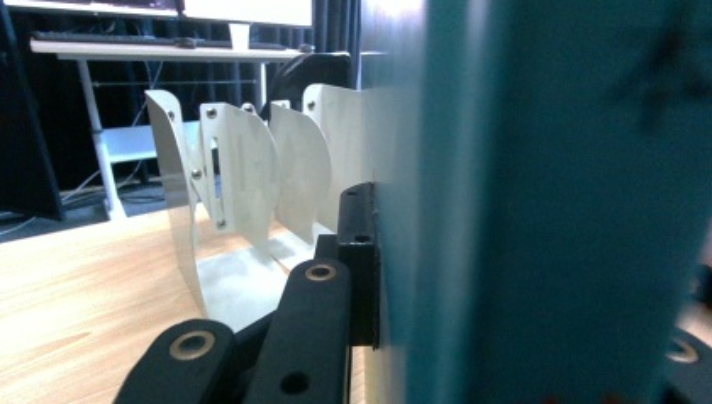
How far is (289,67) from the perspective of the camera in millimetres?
958

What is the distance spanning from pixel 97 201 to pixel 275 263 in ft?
6.010

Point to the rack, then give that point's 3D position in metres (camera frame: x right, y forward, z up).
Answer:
[243, 184], at (-0.113, 0.369, 0.018)

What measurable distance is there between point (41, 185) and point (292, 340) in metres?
1.697

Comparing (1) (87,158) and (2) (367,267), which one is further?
(1) (87,158)

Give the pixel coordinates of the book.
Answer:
(546,202)

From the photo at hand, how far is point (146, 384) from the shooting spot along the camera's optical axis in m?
0.054

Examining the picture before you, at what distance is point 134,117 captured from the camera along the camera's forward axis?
69.18 inches

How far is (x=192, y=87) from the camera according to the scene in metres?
1.847

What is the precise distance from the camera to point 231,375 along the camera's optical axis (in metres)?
0.062

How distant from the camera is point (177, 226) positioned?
31.3 cm

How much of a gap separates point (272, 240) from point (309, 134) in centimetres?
14.6

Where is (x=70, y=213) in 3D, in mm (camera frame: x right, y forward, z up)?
(-1317, 1685, -51)

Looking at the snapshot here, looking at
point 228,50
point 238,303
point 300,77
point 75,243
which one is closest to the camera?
point 238,303

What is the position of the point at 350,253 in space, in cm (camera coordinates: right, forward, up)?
(-0.1, 9.1, -1.3)

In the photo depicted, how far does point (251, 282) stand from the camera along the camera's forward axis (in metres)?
0.354

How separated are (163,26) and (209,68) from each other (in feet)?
0.970

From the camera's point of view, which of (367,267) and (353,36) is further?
(353,36)

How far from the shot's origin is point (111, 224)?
434 millimetres
